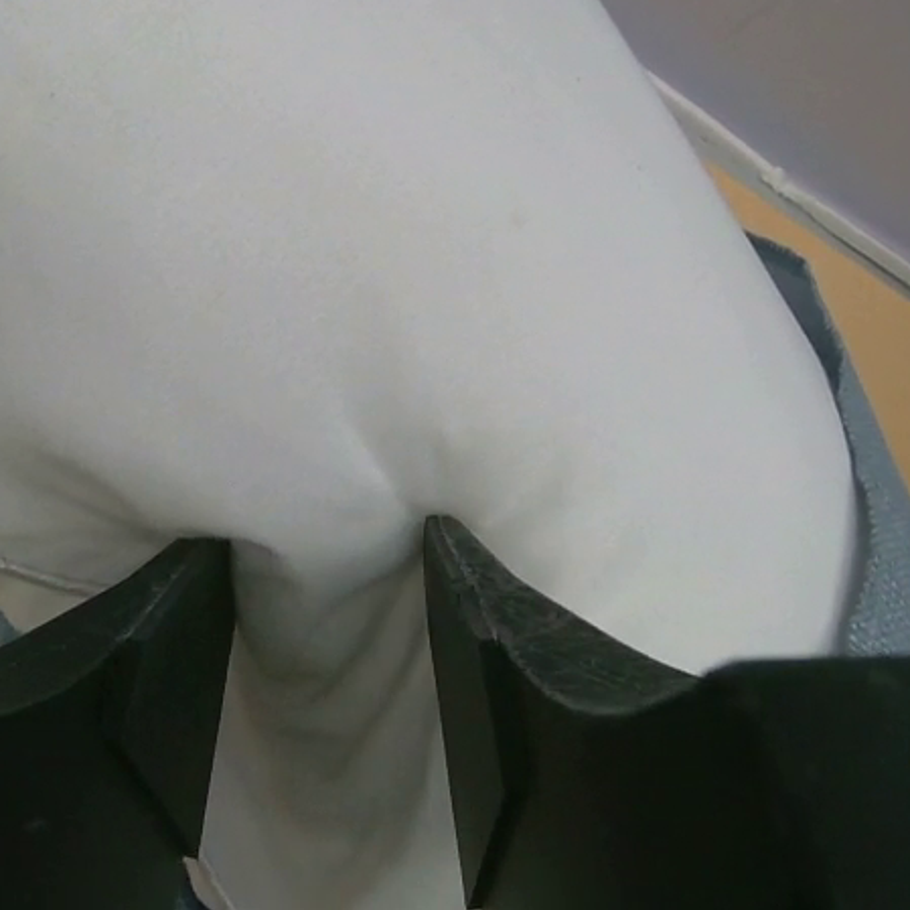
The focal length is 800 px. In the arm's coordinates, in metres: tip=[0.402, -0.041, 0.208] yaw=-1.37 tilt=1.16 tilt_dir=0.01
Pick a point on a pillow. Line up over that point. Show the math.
Pillow: at (317, 248)
Spot straight below the gripper: (324, 531)
Gap right in the picture ≈ -0.005 m
Gap up in the picture ≈ 0.054 m
Picture right, in the arm's axes = (cos(yaw), sin(yaw)) = (cos(-1.37), sin(-1.37)) = (0.199, -0.980)
Picture up, in the arm's axes = (-sin(yaw), cos(yaw)) = (0.980, 0.199)
Move = gap right · picture right + gap up · picture up = -0.005 · (0.199, -0.980) + 0.054 · (0.980, 0.199) = (0.052, 0.016) m
Goal = tip + move = (0.402, -0.041) + (0.052, 0.016) = (0.454, -0.025) m
Length of the move = √(0.052² + 0.016²) = 0.054 m
Lined up already (within 0.02 m)? 0.054 ≥ 0.02, so no
